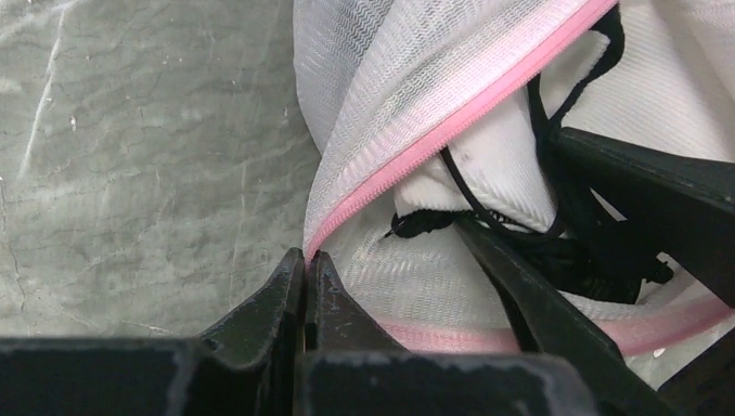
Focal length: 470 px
Question: Depth of point column 15, row 311 from the viewer, in centimeters? A rough figure will do. Digits only.
Answer: 15

Question: Is it point column 658, row 132 or point column 312, row 333 that's farther from the camera?
Answer: point column 658, row 132

Question: Which of these is closer to the viewer: point column 299, row 141 or point column 129, row 225?
Answer: point column 129, row 225

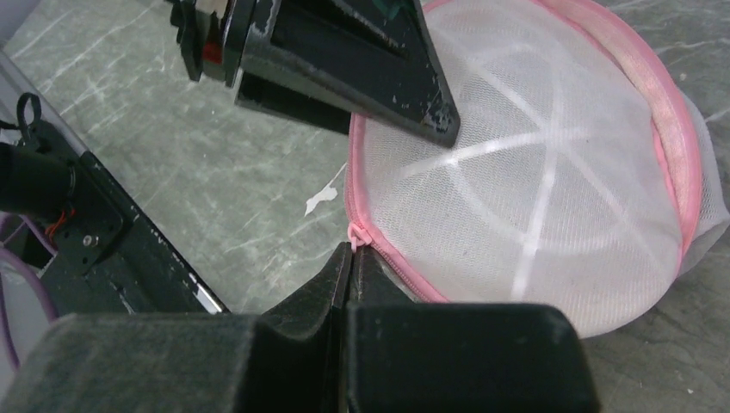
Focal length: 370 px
Question: Depth of point column 287, row 129 from the viewer, in centimeters? A rough figure will do. Digits only.
Answer: 33

Question: Is it point column 616, row 59 or point column 149, row 101 that's farther from the camera?
Answer: point column 149, row 101

Question: Which of these is closer to the viewer: point column 57, row 89 or point column 28, row 317?
Answer: point column 28, row 317

